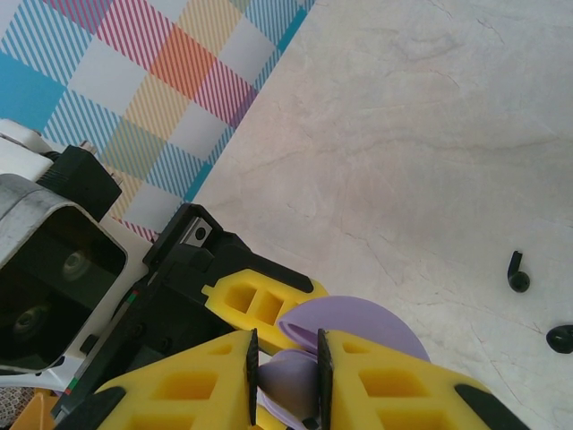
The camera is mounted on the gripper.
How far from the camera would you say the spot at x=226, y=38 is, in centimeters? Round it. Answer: 62 cm.
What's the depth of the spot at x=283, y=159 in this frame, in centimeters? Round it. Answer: 52 cm.
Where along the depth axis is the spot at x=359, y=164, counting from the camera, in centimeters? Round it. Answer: 41 cm.
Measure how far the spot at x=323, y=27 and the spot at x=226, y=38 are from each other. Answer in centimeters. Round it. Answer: 17 cm.
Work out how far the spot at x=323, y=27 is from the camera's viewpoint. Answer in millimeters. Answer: 564 mm.
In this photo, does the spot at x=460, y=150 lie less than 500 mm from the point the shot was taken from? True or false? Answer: True.
